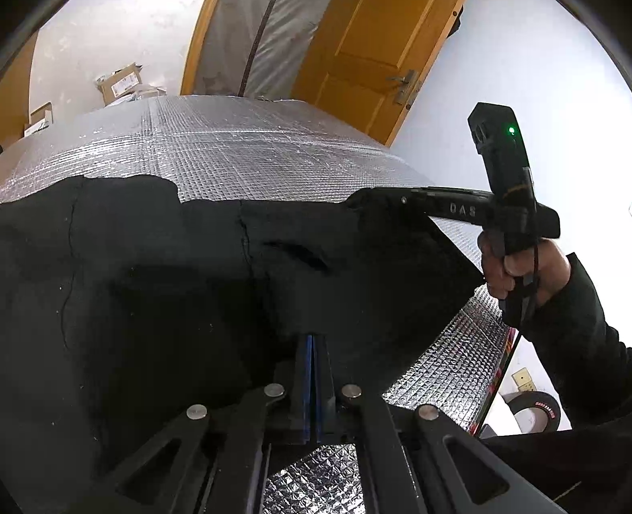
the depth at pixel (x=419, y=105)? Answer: 86.0 cm
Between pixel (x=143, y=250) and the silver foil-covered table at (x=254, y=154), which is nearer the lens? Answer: pixel (x=143, y=250)
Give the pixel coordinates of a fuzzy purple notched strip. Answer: not in view
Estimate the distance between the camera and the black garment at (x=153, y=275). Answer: 10.2 cm
